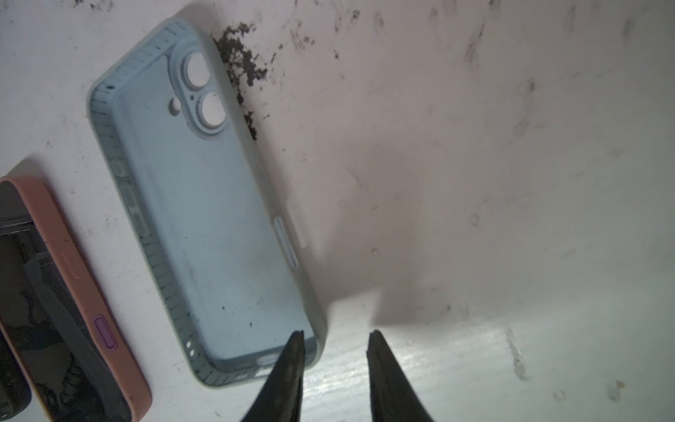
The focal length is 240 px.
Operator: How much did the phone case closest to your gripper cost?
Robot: Can't tell from the photo.
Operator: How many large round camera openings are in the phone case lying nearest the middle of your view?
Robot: Two large openings.
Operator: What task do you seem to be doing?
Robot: Possibly reaching to pick up a phone case.
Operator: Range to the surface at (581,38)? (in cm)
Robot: 7.7 centimetres
